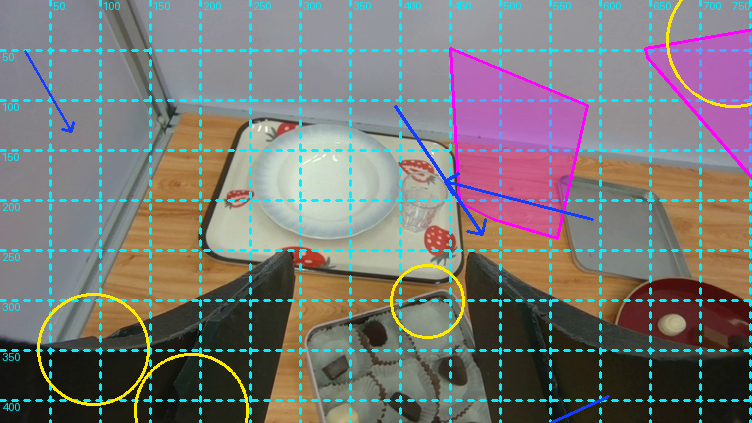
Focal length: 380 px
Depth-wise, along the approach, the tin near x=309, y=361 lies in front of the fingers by 5.6cm.
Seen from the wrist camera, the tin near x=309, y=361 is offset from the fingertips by 7.5cm to the left.
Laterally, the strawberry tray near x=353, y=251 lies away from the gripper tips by 4.0cm to the left.
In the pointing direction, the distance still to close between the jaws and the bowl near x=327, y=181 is 32.3cm.
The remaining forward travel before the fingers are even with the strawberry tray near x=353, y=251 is 21.7cm.
